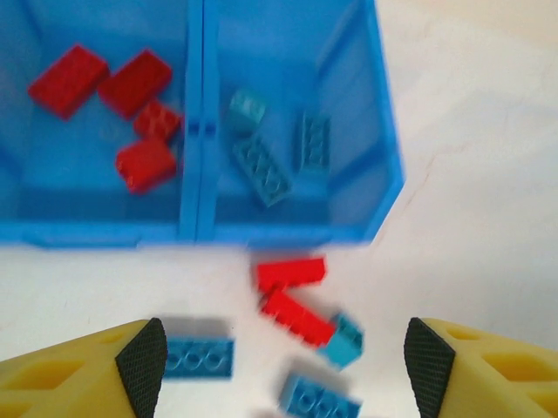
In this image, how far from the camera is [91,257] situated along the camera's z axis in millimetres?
286

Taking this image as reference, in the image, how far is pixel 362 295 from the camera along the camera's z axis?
0.349 m

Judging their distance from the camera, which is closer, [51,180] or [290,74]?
[51,180]

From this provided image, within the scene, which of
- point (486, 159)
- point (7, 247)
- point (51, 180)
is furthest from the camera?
point (486, 159)

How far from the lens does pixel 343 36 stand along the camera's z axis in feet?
1.130

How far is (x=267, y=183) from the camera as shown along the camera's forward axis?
0.327m

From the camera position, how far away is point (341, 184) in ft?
1.097

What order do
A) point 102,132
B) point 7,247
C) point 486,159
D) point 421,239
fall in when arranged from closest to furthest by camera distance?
point 7,247 < point 102,132 < point 421,239 < point 486,159

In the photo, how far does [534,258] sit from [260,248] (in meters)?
0.363

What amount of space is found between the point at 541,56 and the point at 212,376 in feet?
2.254

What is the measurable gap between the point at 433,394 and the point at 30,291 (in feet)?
0.980

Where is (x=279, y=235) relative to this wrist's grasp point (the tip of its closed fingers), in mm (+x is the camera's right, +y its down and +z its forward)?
(-2, -13, 188)

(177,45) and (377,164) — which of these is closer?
(377,164)

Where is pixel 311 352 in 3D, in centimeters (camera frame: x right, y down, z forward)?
(3.0, 13.4, 31.8)

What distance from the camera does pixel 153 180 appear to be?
11.74 inches

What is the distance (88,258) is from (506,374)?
298mm

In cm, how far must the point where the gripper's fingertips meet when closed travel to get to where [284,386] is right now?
24.0

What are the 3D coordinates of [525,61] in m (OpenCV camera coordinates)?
(0.395, -0.237, 0.544)

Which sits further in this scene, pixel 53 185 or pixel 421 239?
pixel 421 239

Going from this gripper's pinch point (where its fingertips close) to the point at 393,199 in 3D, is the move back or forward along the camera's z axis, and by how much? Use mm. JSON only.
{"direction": "forward", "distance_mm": 178}

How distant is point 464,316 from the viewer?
37.7 centimetres

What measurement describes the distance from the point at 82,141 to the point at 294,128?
0.679 ft

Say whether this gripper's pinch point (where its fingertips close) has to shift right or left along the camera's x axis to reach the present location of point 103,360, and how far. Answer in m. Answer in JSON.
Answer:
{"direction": "left", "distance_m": 0.037}

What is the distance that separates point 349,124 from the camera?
0.325 m

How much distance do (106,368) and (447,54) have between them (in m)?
0.570

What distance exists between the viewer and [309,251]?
344 millimetres

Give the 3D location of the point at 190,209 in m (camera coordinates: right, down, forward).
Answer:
(-0.061, 0.001, 0.237)
